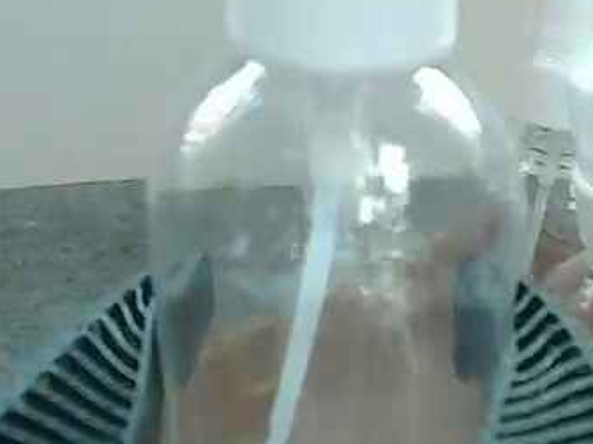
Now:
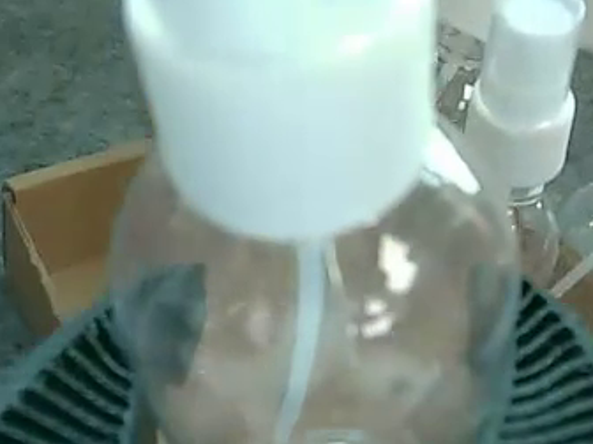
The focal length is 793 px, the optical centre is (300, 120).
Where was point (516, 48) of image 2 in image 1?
out of view
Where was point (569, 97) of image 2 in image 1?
out of view
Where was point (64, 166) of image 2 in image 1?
hidden
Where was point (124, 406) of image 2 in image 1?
on the gripper
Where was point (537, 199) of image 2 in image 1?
out of view
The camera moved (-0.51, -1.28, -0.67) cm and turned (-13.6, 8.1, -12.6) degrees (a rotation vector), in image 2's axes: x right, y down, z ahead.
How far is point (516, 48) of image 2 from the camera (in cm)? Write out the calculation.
In image 1: out of view, so can't triangulate
Depth by eye ≈ 15.7 cm
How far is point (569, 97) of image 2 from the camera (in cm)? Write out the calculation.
In image 1: out of view, so can't triangulate
Depth by eye ≈ 16.9 cm
